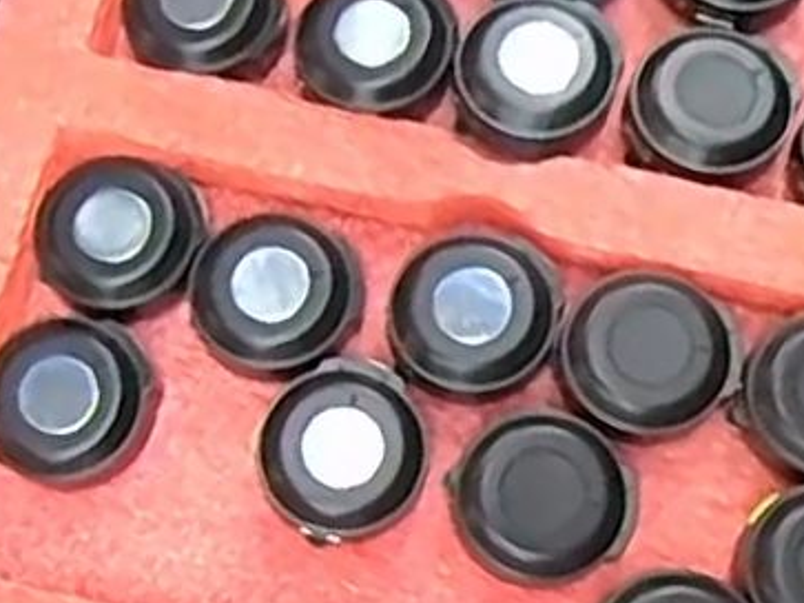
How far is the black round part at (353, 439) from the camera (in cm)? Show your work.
Endpoints: (342, 357), (342, 542)
Actual size: about 3.2 cm
Size in the image = 542 - 357 = 185 px
Focal length: about 1350 px
Distance = focal length * actual size / size in the image = 1350 * 3.2 / 185 = 23.4 cm
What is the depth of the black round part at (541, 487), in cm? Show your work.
Endpoints: (448, 497), (637, 497)
Actual size: about 3.2 cm
Size in the image = 637 - 448 = 189 px
Distance = focal length * actual size / size in the image = 1350 * 3.2 / 189 = 22.9 cm
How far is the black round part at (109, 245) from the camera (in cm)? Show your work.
Endpoints: (34, 233), (206, 233)
Actual size: about 3.2 cm
Size in the image = 206 - 34 = 172 px
Distance = focal length * actual size / size in the image = 1350 * 3.2 / 172 = 25.1 cm
